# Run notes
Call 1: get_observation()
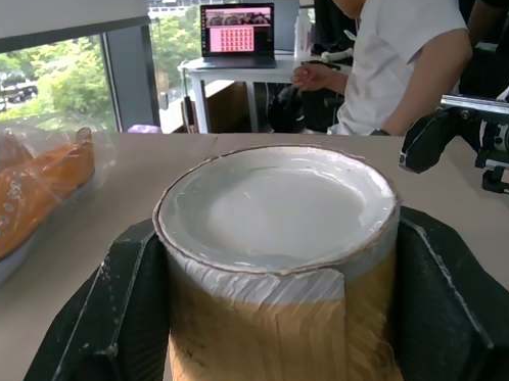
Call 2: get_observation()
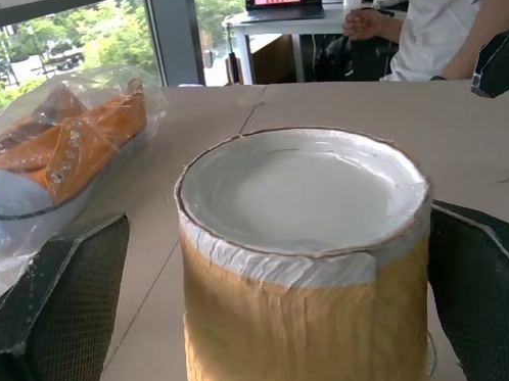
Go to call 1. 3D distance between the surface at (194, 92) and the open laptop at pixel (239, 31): 33 centimeters.
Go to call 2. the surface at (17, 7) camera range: 63 centimeters.
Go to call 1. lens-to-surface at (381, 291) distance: 8 centimeters.
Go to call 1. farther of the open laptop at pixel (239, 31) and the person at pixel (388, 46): The open laptop.
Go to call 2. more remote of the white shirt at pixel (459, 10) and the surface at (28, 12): The white shirt at pixel (459, 10).
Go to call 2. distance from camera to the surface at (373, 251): 7 centimeters.
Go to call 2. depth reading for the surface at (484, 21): 92 centimeters.
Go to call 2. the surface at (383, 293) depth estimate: 7 centimeters.
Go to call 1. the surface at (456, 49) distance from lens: 88 centimeters.
